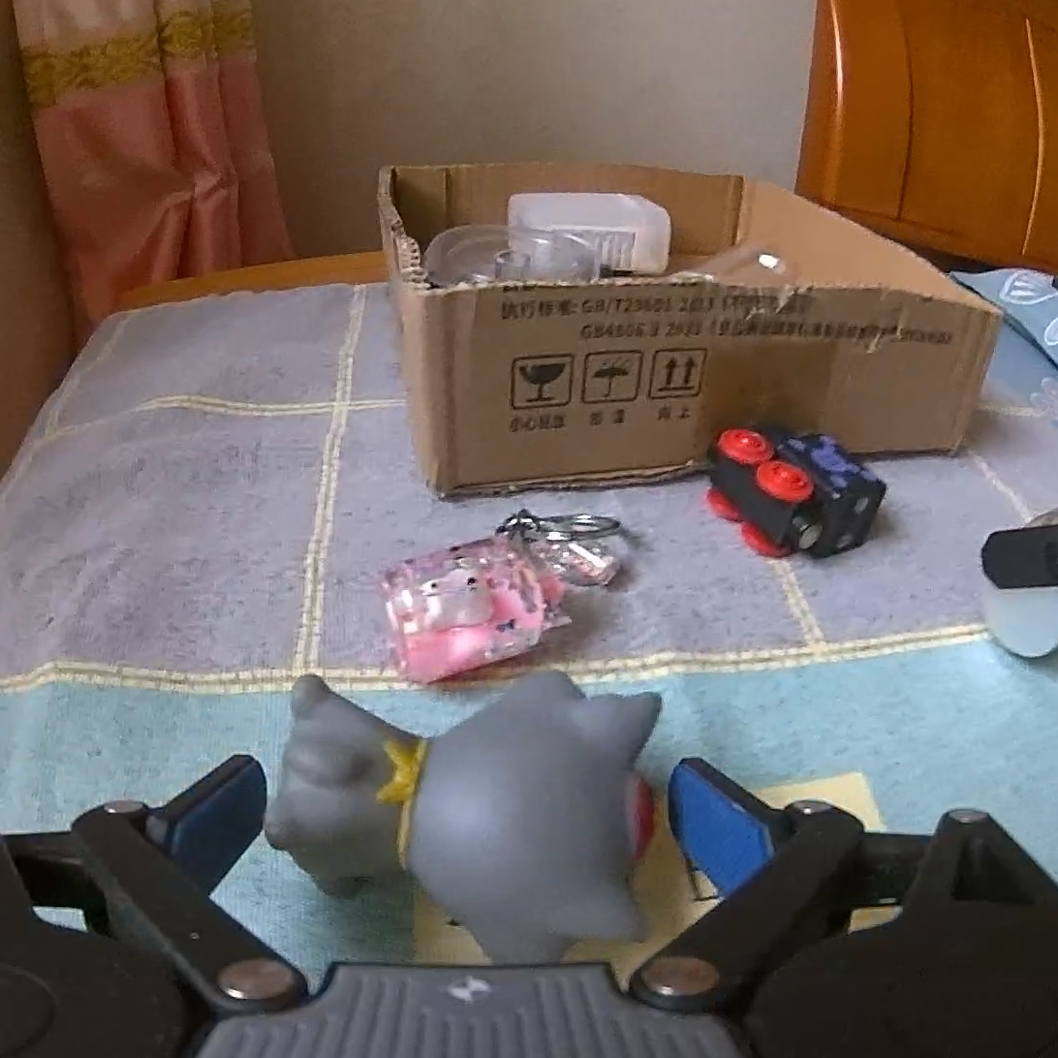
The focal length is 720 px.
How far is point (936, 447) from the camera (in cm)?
27.2
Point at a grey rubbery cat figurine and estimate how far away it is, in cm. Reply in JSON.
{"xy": [477, 846], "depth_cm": 11.7}
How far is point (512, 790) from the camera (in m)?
0.12
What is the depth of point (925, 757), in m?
0.17
